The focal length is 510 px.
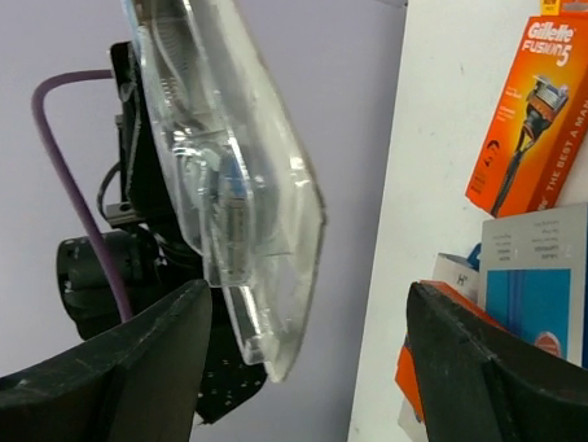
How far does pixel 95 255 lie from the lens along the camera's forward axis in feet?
1.059

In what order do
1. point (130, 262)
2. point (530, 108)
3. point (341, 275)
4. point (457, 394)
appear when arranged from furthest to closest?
1. point (341, 275)
2. point (530, 108)
3. point (130, 262)
4. point (457, 394)

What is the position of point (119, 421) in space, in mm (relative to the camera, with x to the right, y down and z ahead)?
(-29, 33, 85)

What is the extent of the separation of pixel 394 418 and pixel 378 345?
0.348 feet

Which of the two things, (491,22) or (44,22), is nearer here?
(491,22)

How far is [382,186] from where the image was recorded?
2.744 ft

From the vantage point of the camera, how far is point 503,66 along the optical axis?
522 mm

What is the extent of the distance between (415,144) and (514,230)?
1.145 feet

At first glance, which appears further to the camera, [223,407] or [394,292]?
[394,292]

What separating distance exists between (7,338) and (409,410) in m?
0.538

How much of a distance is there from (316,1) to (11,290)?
2.060 feet

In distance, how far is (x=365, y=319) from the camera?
2.502 ft

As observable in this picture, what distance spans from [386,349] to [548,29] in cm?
42.9

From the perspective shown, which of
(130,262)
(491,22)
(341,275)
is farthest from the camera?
(341,275)

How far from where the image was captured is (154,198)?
24.6 centimetres

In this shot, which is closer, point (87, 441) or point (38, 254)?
point (87, 441)

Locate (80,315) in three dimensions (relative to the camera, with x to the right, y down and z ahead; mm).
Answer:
(-135, 60, 325)

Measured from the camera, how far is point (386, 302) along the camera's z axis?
70.1 centimetres

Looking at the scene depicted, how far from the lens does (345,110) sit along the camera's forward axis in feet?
2.711

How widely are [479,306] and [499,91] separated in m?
0.248

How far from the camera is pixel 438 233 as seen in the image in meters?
0.596

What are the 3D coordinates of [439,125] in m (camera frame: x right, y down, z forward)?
(0.184, -0.121, 0.638)

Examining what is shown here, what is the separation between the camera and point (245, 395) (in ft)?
1.168
